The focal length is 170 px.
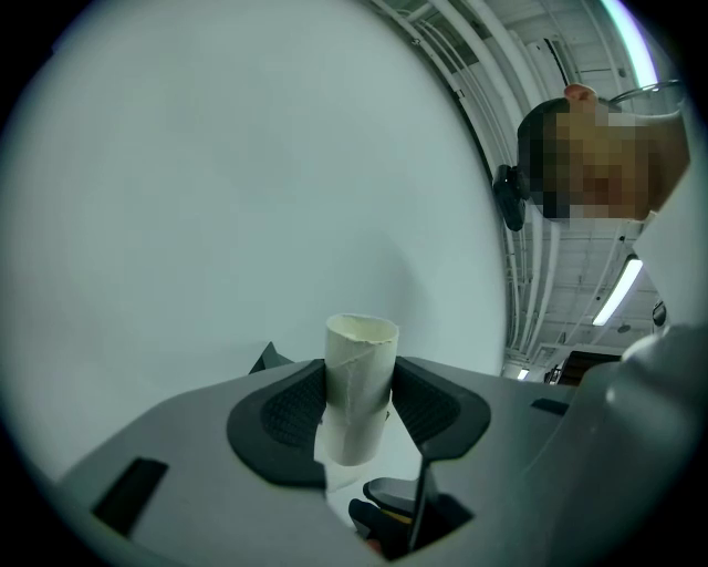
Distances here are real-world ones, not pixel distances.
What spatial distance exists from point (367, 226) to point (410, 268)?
13.7 centimetres

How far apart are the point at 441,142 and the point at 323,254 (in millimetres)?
604

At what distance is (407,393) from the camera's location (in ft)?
0.243

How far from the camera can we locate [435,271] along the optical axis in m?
0.406

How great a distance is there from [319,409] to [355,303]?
187 millimetres

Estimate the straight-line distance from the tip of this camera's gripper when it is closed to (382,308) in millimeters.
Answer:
193

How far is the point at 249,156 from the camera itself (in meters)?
0.157

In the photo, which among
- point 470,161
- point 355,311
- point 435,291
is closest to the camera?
point 355,311

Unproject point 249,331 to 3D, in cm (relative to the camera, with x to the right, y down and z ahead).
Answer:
(-12.5, 5.9, 17.4)

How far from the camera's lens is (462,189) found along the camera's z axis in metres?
0.538

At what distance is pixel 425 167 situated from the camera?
37.0 cm

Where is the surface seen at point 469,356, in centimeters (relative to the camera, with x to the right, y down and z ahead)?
(57.0, 37.2, 69.9)

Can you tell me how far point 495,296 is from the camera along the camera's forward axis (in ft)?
3.357

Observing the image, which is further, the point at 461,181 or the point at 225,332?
the point at 461,181

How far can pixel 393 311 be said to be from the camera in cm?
31.7

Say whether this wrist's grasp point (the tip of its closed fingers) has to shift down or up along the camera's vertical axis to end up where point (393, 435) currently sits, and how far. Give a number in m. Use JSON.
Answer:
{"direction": "down", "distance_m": 0.379}

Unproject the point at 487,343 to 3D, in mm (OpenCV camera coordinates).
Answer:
(953, 450, 983)

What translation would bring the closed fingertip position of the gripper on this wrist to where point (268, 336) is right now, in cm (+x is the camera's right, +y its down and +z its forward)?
(-11.5, 1.4, 7.7)

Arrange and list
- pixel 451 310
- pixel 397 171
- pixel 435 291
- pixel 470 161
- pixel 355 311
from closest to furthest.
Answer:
pixel 355 311
pixel 397 171
pixel 435 291
pixel 451 310
pixel 470 161

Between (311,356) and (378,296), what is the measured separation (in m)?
0.149

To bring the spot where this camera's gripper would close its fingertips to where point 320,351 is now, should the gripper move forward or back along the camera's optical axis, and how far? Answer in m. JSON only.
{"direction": "forward", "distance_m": 0.120}

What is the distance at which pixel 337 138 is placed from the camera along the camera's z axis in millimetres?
223

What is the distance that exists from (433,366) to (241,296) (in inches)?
7.67

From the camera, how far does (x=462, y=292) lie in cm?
54.3

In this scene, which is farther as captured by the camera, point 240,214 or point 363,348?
point 240,214

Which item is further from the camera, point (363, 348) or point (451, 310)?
point (451, 310)

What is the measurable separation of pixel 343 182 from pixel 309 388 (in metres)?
0.264
